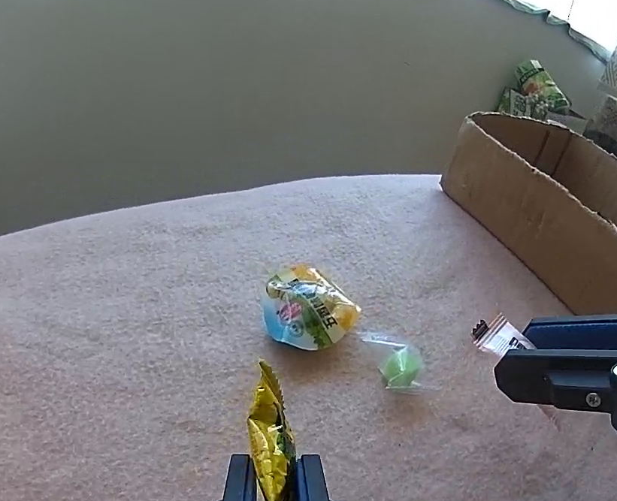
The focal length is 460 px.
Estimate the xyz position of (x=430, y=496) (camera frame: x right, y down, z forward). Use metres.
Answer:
(0.046, 0.086, 0.144)

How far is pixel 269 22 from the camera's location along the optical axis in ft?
1.964

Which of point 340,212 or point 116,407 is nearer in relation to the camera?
point 116,407

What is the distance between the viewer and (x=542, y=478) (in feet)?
0.511

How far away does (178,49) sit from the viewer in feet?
1.839

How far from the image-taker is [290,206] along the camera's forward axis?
0.912 ft

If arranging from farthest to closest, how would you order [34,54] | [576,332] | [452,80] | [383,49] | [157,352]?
[452,80], [383,49], [34,54], [157,352], [576,332]

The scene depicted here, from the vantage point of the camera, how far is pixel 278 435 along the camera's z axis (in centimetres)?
10.8

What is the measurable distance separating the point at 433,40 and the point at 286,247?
659 millimetres

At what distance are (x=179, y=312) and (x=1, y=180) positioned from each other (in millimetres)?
505

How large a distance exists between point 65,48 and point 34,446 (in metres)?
0.521

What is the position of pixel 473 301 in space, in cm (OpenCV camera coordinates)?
(8.9, 2.5, 23.7)

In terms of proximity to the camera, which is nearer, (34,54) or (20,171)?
(34,54)

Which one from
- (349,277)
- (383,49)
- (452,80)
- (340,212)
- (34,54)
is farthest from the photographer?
(452,80)

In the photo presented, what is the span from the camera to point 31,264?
20.4cm

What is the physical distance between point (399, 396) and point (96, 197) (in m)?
0.577

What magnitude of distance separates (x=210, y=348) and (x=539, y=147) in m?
0.340

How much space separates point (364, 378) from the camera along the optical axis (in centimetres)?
18.4

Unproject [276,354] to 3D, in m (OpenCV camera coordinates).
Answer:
(-0.013, 0.042, 0.186)

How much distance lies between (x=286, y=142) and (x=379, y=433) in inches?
24.56

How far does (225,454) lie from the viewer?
0.477ft

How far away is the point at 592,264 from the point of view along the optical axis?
0.745 ft

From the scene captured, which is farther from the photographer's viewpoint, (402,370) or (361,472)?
(402,370)
